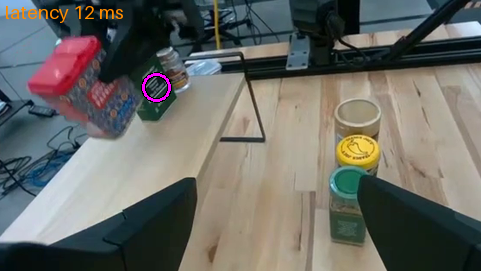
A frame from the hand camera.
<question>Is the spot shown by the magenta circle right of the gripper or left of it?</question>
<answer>Left</answer>
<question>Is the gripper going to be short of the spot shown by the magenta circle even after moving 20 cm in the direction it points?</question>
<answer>Yes</answer>
